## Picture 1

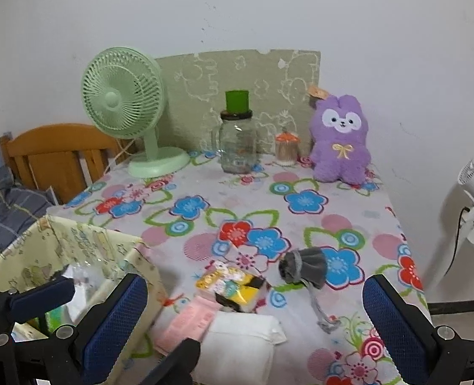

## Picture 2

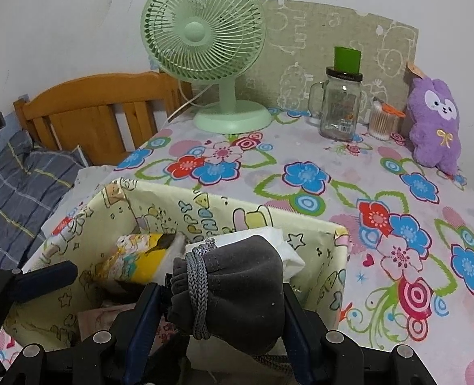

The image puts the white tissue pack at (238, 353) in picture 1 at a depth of 0.215 m.
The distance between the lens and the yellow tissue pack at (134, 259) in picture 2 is 0.165 m.
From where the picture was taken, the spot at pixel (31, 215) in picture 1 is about 0.805 m away.
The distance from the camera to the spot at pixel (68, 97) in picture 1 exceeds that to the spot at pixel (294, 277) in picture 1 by 0.482 m.
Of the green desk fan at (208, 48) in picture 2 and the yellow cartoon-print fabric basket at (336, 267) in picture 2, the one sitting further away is the green desk fan.
